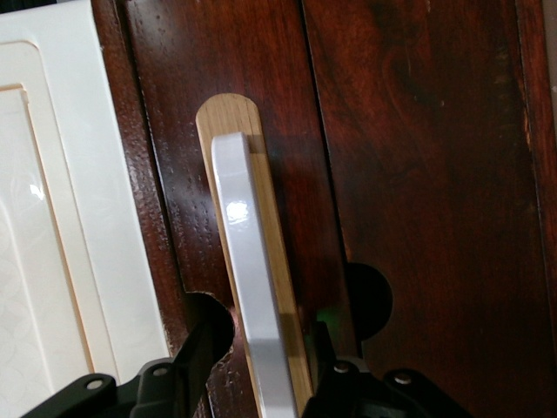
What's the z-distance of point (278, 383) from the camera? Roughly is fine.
About 14 cm.
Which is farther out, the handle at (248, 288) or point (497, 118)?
Point (497, 118) is farther.
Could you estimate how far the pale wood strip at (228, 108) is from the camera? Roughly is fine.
Close to 15 cm.
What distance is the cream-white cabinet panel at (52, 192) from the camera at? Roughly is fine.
Around 16 cm.
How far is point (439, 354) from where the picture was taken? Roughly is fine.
Maybe 17 cm.
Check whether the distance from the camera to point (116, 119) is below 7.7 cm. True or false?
false
